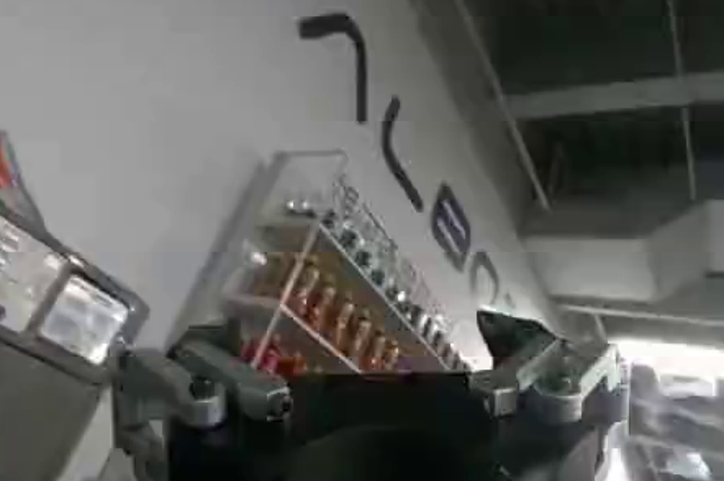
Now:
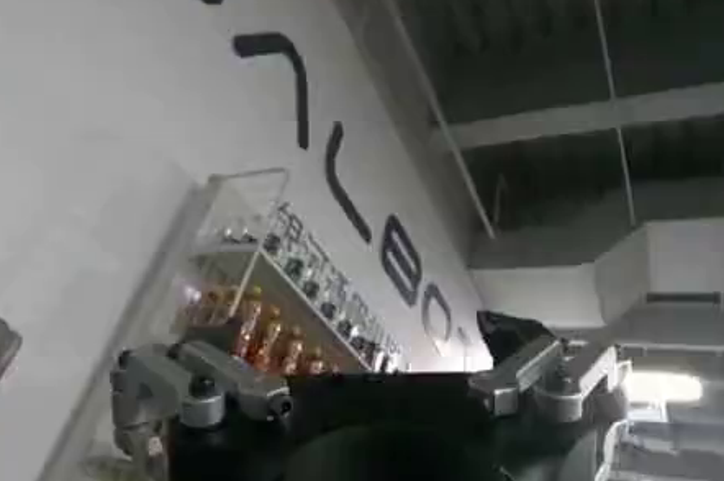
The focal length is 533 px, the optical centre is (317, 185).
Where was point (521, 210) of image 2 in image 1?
[578, 181]
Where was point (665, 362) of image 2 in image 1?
[717, 339]
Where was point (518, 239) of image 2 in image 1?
[572, 211]
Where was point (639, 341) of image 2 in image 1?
[693, 317]
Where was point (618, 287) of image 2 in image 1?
[674, 262]
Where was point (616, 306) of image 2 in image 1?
[672, 281]
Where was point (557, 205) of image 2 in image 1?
[618, 171]
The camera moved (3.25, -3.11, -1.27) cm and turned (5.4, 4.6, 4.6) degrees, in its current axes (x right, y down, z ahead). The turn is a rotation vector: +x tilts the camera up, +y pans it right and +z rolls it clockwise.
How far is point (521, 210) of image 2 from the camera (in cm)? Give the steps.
In image 1: (578, 181)
Lens distortion: small
With the camera's turn undone = (578, 181) rotated by (-5.4, -4.6, -4.6) degrees = (528, 212)
Disparity in x = 528 − 521 = 7 px, too small to triangulate
Estimated depth ≈ 284.2 cm
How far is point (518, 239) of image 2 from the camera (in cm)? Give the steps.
In image 1: (572, 211)
Lens distortion: small
With the camera's turn undone = (572, 211) rotated by (-5.4, -4.6, -4.6) degrees = (526, 242)
Disparity in x = 526 − 518 = 8 px, too small to triangulate
Estimated depth ≈ 272.5 cm
